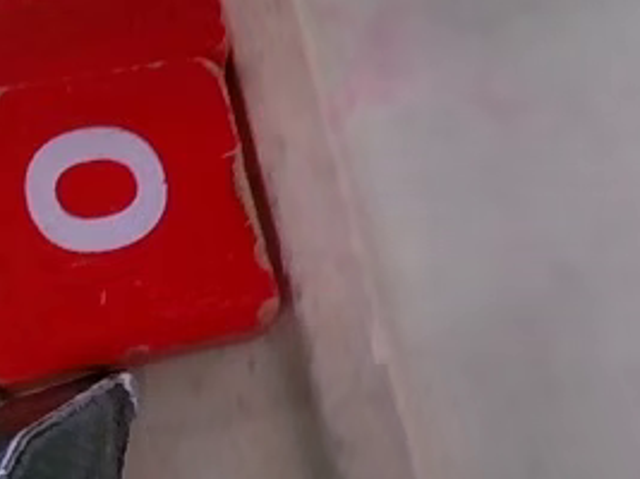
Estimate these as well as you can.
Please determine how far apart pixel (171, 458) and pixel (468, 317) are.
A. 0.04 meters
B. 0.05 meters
A
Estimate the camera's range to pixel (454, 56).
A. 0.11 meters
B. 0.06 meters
A
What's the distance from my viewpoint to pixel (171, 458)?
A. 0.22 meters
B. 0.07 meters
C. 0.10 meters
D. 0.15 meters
C
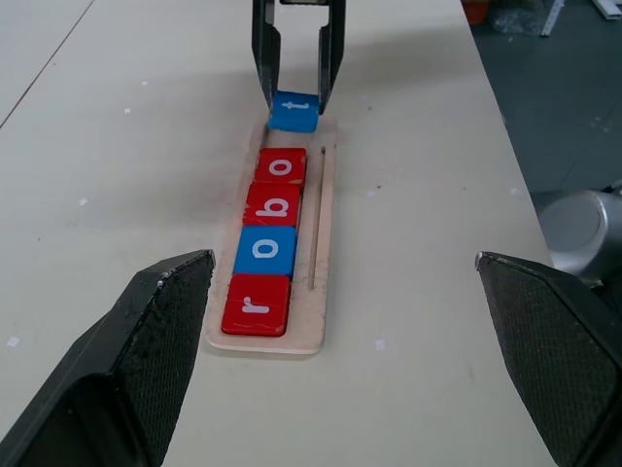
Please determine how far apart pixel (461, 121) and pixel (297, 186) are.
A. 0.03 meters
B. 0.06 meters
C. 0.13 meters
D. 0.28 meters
C
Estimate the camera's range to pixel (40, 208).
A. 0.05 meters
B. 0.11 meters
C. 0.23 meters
C
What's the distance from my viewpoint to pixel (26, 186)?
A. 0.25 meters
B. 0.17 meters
A
